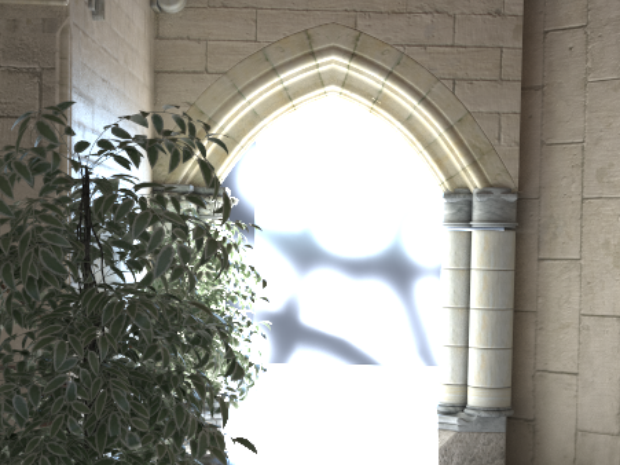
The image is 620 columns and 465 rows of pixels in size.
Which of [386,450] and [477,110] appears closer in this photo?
[477,110]

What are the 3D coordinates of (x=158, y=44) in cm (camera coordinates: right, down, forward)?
(-86, -107, 725)

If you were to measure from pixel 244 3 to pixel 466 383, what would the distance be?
8.43 ft

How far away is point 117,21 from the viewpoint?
6.18 m

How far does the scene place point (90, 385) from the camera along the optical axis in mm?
2667

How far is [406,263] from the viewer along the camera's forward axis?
9008 mm

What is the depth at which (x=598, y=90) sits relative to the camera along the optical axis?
700 cm

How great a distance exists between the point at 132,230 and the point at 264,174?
643cm

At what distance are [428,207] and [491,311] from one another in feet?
6.70

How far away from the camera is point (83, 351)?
263cm

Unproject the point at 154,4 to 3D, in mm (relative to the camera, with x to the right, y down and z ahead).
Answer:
(-861, -1266, 7103)

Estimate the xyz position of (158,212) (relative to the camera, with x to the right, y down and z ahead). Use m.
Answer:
(-0.37, -0.05, 3.03)

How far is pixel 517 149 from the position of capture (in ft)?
23.4

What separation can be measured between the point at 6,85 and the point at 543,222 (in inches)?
133

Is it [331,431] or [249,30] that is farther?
[331,431]

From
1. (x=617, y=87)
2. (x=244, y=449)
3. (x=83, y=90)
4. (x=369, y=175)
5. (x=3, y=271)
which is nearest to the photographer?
(x=3, y=271)

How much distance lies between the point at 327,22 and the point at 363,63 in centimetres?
31

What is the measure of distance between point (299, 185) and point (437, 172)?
1914 mm

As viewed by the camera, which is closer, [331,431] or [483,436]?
[483,436]

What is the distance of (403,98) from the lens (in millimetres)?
7246

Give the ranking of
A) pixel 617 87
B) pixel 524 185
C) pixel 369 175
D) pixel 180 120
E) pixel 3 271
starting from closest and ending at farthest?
pixel 3 271, pixel 180 120, pixel 617 87, pixel 524 185, pixel 369 175

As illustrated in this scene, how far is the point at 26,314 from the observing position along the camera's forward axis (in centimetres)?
295

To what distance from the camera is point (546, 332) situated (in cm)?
719
